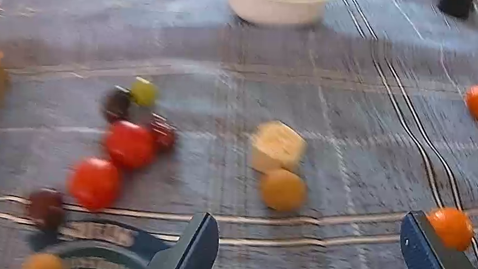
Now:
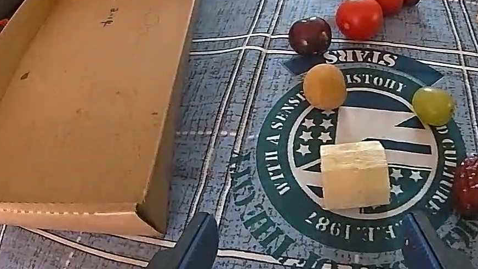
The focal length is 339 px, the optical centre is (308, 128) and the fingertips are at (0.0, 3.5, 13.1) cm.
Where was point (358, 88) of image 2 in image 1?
out of view
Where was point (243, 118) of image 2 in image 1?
out of view
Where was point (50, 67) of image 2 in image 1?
out of view
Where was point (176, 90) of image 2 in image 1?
out of view
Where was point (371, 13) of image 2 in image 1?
[104, 178]
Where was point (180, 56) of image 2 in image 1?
out of view
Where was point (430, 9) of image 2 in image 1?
[193, 154]
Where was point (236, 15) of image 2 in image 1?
[0, 168]
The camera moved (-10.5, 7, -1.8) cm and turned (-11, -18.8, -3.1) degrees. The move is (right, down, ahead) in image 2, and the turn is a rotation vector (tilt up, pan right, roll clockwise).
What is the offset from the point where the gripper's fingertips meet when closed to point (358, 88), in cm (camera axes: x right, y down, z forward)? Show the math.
In image 1: out of view, so can't triangulate
Estimated depth ≈ 21.3 cm
Right of the camera = (x - centre x) × depth / focal length = (358 - 308) × 21.3 / 339 = 3.1 cm
Down from the camera = (y - centre y) × depth / focal length = (88 - 128) × 21.3 / 339 = -2.5 cm
From the fingertips = (right, down, depth) - fingertips = (3.1, -2.5, 21.3) - (0.0, 3.5, 13.1) = (3.1, -6.0, 8.2) cm
Between the fingers? no
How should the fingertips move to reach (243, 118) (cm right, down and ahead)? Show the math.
In image 1: out of view, so can't triangulate
Estimated depth ≈ 20.2 cm
Right of the camera = (x - centre x) × depth / focal length = (243 - 308) × 20.2 / 339 = -3.9 cm
Down from the camera = (y - centre y) × depth / focal length = (118 - 128) × 20.2 / 339 = -0.6 cm
From the fingertips = (right, down, depth) - fingertips = (-3.9, -0.6, 20.2) - (0.0, 3.5, 13.1) = (-3.9, -4.1, 7.1) cm
Between the fingers? no
